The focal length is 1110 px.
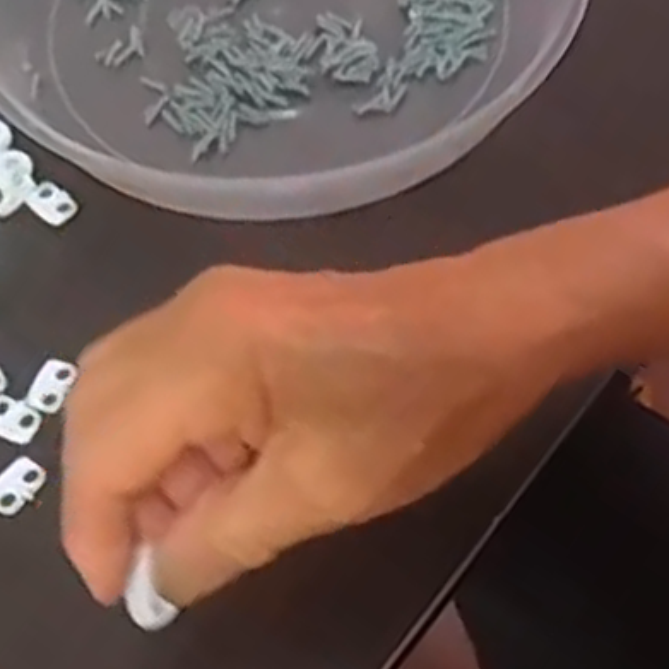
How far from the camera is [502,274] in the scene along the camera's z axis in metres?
0.27

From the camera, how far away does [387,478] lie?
0.26 m

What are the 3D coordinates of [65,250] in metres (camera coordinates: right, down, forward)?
(-0.096, -0.029, 0.403)

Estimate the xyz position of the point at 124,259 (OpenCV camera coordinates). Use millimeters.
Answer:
(-75, -26, 401)

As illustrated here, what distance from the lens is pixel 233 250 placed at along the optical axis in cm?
40.4

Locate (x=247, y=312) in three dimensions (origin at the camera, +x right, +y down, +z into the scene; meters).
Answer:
(-0.019, -0.005, 0.246)

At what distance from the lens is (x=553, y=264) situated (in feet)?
0.88

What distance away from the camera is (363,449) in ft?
0.83

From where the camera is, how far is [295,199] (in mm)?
386

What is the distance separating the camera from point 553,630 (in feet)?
1.89

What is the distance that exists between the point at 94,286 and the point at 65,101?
0.285 ft

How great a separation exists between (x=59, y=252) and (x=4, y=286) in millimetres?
23

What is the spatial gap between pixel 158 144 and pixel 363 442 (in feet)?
0.69

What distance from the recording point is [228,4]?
460mm

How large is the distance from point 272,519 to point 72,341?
0.489 ft

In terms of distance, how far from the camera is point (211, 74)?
1.432 feet
